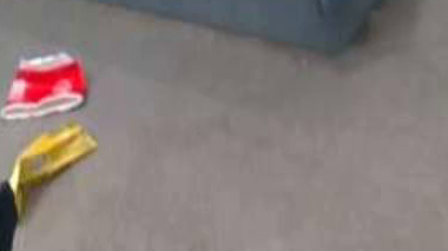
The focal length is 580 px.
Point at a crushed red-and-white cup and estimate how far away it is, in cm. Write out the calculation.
Position in the image: (47, 85)
Opposite edges: (8, 90), (87, 79)
Size in pixels = sqrt((87 - 8)**2 + (90 - 79)**2) = 80 px
Actual size ~ 14.7 cm
Depth = focal length * actual size / size in pixels = 580 * 14.7 / 80 = 106.6 cm
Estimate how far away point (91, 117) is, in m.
1.00
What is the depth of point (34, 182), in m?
0.90
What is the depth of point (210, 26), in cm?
112.2
